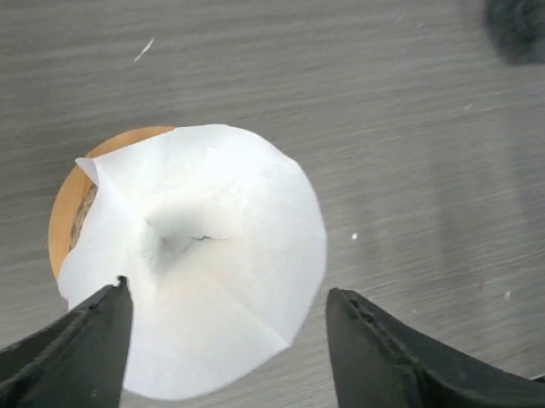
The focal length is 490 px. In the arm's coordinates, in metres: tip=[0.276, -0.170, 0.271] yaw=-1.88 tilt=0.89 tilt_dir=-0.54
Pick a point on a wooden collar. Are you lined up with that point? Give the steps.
Wooden collar: at (65, 207)
Going straight down, the gripper lands at: (198, 281)
Error right in the picture ≈ -0.056 m
Error up in the picture ≈ 0.033 m
Picture right, in the arm's axes = (cos(yaw), sin(yaw)) = (cos(-1.88), sin(-1.88)) = (-0.304, -0.953)
Picture up, in the arm's axes = (-sin(yaw), cos(yaw)) = (0.953, -0.304)
Move = error right · picture right + error up · picture up = -0.056 · (-0.304, -0.953) + 0.033 · (0.953, -0.304) = (0.048, 0.043) m
New position = tip + move = (0.276, -0.170) + (0.048, 0.043) = (0.324, -0.127) m
Distance to move = √(0.048² + 0.043²) = 0.064 m
Lined up (within 0.02 m)? 0.064 ≥ 0.02, so no
